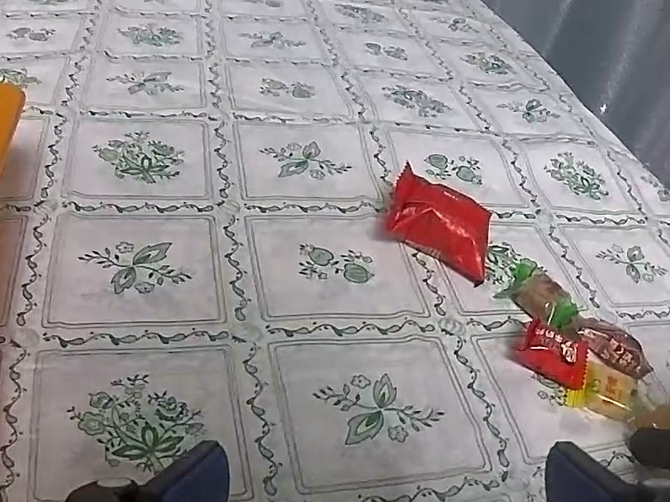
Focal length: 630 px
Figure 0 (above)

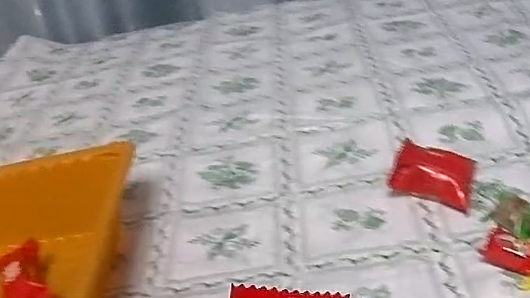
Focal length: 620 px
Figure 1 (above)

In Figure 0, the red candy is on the right.
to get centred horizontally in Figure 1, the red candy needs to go left.
